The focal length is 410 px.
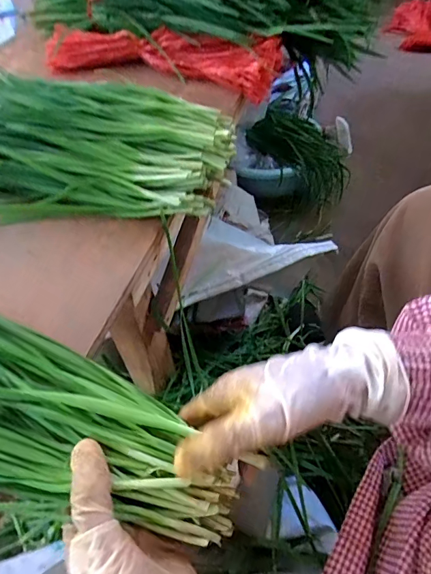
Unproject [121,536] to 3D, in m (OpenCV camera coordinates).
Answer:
(-0.046, 0.123, 0.202)

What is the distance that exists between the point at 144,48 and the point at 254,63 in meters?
0.161

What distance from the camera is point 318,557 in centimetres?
48.1

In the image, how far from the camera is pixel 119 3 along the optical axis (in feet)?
1.852

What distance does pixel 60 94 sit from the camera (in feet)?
1.366

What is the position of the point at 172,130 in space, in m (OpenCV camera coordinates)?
(-0.040, -0.147, 0.384)

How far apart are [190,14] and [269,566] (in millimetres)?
686

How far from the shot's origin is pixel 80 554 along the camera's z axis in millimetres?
198

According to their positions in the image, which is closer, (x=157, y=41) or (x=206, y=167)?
(x=206, y=167)

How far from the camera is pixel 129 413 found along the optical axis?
9.44 inches

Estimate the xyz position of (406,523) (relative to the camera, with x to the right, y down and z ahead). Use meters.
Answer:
(0.151, 0.186, 0.321)

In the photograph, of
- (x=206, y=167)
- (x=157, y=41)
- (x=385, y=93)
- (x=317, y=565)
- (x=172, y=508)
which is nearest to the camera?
(x=172, y=508)

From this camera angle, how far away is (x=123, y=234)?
1.265ft

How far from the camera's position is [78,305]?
34.3cm

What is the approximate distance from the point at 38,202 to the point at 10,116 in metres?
0.096

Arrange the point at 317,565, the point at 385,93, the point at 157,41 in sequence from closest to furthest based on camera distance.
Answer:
1. the point at 317,565
2. the point at 157,41
3. the point at 385,93

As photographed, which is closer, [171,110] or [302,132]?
[171,110]

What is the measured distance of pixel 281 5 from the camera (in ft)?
1.648

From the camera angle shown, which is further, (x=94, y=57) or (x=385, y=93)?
(x=385, y=93)

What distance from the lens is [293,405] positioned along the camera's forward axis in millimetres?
230

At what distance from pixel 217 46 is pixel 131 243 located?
1.066ft

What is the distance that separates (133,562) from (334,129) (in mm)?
939

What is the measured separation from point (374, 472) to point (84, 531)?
248 millimetres
